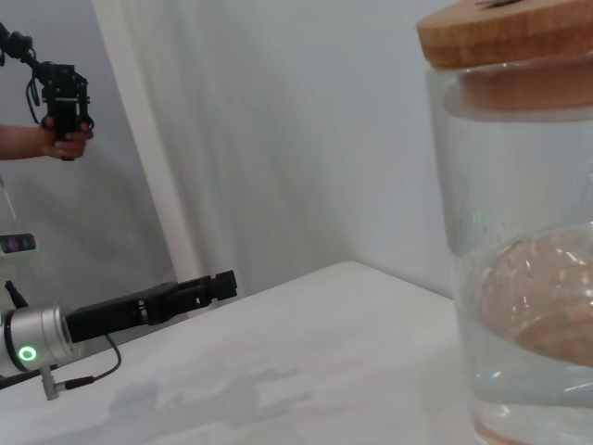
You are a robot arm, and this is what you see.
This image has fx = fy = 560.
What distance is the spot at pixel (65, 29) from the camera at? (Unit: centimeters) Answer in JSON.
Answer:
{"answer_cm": 119.2}
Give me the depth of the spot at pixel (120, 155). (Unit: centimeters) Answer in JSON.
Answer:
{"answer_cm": 128.8}
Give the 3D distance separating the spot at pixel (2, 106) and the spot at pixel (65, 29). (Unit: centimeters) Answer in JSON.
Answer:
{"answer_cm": 20.9}
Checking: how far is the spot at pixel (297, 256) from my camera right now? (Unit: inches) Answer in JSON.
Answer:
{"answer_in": 38.2}
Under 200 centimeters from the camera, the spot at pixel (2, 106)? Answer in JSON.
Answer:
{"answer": true}
